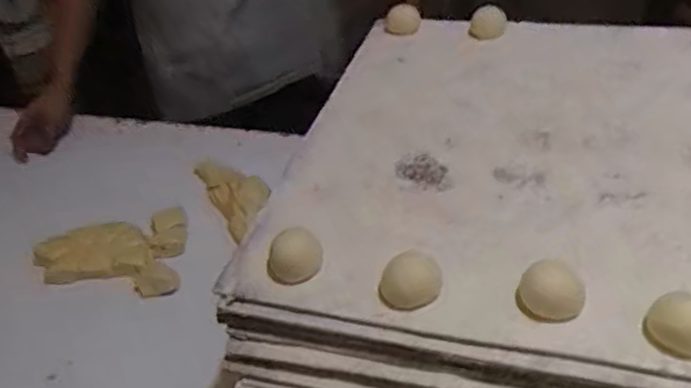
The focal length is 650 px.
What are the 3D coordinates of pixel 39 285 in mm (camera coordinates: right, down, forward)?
(-425, 127, 898)

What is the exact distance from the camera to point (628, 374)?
0.47 metres

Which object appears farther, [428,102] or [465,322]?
[428,102]

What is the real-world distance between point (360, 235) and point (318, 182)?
0.306 feet

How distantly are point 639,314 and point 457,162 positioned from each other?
0.779 ft

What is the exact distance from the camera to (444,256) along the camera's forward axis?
0.57 metres

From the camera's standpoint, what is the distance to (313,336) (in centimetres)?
53.5

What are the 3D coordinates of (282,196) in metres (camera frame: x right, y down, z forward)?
(-0.062, 0.003, 0.634)

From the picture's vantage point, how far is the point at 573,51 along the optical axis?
2.693ft

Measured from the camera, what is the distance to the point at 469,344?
507mm

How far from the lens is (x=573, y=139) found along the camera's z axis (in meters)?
0.68

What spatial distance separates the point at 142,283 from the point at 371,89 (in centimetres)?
40.6

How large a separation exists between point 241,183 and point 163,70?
512 mm

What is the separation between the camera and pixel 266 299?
551mm

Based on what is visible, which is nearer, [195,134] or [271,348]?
[271,348]

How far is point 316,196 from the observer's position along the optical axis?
637mm

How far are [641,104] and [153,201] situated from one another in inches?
30.01

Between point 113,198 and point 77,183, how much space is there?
0.08 metres

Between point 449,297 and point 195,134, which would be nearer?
point 449,297

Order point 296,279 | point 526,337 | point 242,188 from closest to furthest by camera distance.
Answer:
point 526,337 < point 296,279 < point 242,188

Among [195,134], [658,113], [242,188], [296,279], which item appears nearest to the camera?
[296,279]

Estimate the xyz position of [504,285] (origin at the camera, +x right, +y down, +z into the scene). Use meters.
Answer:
(0.131, 0.075, 0.532)

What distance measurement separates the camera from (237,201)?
97.5 centimetres
